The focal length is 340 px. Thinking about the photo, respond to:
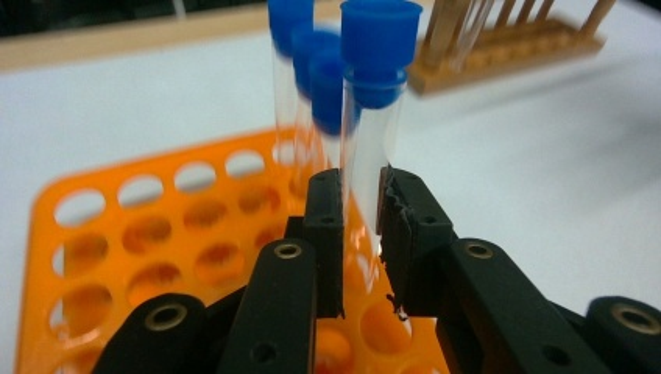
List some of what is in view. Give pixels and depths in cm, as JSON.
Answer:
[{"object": "orange rack", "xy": [155, 226], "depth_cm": 13.7}, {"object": "blue cap", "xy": [378, 41], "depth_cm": 6.2}]

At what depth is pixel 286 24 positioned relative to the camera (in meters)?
0.100

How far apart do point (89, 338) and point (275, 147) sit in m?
0.103

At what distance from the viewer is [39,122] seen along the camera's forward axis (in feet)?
0.755

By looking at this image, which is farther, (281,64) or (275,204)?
(275,204)

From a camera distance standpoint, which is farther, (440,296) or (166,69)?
(166,69)

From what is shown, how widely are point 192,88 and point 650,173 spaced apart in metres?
0.354

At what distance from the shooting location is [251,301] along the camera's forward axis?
5.8 centimetres

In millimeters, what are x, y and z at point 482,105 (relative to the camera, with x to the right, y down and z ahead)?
(129, -70, 286)

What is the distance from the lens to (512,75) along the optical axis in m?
0.320

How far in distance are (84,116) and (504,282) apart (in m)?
0.280

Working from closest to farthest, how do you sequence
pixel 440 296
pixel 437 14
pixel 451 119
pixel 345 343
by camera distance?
pixel 440 296 < pixel 345 343 < pixel 451 119 < pixel 437 14

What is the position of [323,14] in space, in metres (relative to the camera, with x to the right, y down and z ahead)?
(-0.009, -0.213, 0.416)

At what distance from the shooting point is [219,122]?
24.6 cm

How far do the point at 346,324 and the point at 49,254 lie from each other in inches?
4.32

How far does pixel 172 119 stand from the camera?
0.800ft

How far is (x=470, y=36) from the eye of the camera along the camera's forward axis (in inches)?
10.87

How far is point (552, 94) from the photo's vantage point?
306 mm
